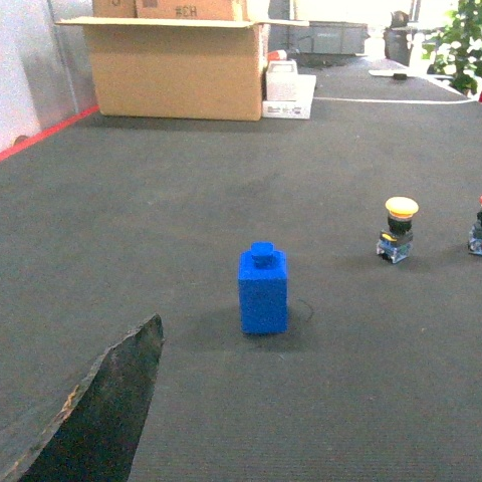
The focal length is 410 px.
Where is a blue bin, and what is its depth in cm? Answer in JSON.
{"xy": [262, 276], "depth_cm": 38.1}
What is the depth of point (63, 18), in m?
1.114
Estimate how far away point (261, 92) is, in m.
1.139
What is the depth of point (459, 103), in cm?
145.4
